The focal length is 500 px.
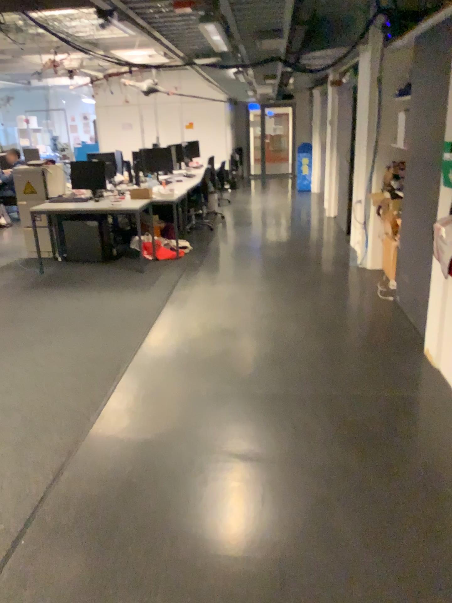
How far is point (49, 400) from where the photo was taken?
2900mm

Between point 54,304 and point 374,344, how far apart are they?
2814 mm

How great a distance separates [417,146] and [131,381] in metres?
2.46

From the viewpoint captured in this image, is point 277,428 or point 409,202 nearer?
point 277,428

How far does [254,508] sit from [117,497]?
0.58 meters

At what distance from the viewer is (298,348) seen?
11.4 feet

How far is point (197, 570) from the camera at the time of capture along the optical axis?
5.75 feet

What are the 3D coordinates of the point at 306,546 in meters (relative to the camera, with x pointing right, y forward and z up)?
(0.30, 1.83, -0.92)

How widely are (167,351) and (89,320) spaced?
96 centimetres

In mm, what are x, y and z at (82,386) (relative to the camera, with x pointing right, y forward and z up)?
(-875, 3053, -560)

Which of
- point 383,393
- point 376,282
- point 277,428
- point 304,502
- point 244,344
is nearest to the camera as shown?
point 304,502

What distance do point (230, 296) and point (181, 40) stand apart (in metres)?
2.21

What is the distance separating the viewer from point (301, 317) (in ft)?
13.1

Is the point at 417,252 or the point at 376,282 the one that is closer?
the point at 417,252

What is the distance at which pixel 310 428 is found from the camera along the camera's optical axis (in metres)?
2.55

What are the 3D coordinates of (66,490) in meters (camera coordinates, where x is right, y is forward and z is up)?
(-0.69, 2.17, -0.85)

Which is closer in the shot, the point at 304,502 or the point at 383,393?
the point at 304,502

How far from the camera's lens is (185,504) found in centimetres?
206

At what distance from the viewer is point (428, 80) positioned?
10.5ft

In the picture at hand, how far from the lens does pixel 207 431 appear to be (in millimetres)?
2576

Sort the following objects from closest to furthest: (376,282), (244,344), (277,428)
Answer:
1. (277,428)
2. (244,344)
3. (376,282)

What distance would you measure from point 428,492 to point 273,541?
0.71 m

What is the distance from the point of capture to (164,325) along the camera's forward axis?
3957mm
